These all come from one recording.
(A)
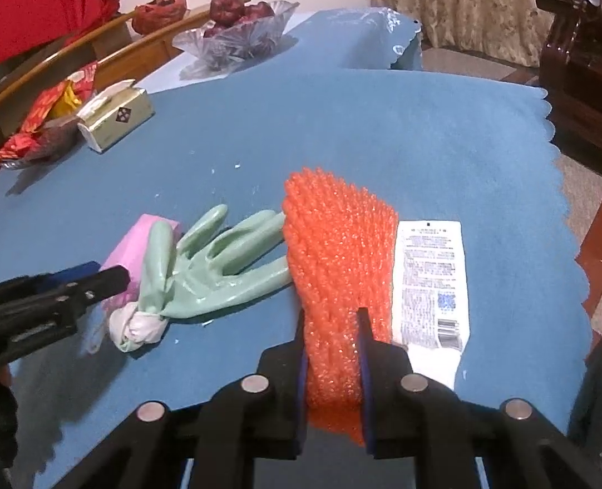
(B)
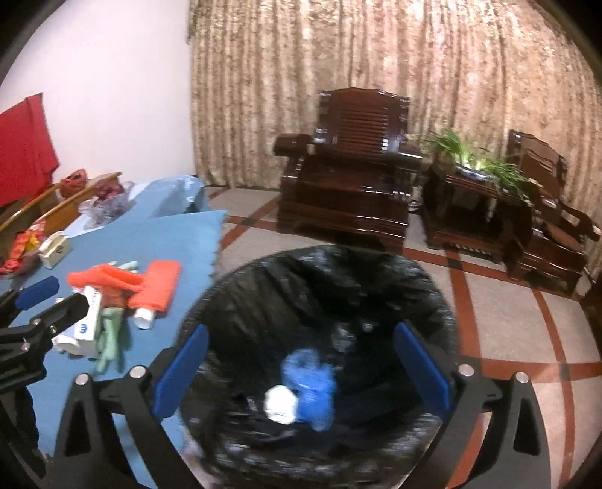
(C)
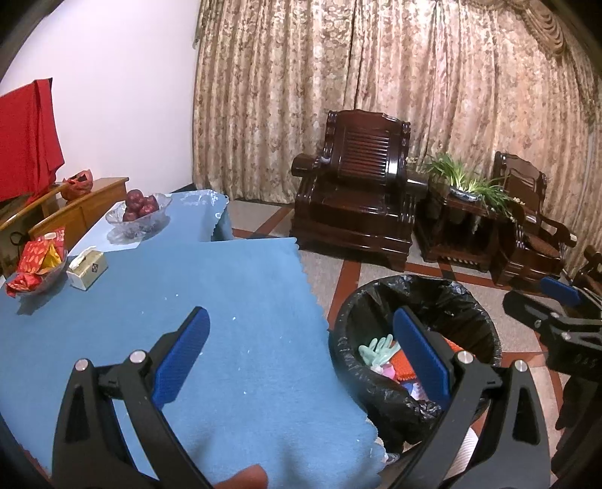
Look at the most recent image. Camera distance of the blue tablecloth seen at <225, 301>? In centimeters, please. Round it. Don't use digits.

forty-five centimetres

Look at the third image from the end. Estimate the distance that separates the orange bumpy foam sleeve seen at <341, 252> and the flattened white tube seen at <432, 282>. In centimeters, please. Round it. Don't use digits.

seven centimetres

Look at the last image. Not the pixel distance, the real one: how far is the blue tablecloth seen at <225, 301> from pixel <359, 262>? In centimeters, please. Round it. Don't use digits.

one hundred nineteen centimetres

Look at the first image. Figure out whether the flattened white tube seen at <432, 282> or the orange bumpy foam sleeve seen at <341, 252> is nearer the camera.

the orange bumpy foam sleeve

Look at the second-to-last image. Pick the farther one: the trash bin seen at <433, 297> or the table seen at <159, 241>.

the table

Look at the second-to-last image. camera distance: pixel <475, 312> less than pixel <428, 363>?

no

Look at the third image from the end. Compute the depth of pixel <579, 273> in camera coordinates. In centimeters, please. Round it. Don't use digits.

seventeen centimetres

